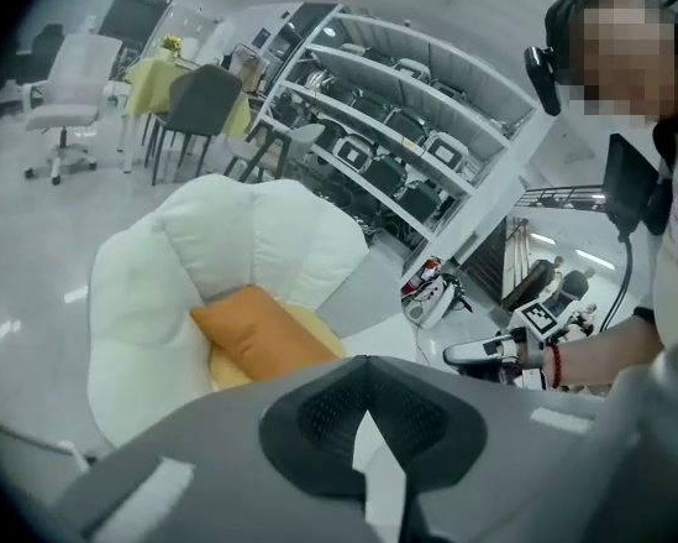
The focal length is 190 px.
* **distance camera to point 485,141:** 92.7 cm
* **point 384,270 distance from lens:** 70.4 cm
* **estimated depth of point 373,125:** 107.9 cm
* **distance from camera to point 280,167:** 98.0 cm
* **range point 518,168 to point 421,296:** 144.2 cm
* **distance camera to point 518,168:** 105.4 cm
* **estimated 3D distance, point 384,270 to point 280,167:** 82.8 cm
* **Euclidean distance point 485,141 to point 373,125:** 83.3 cm
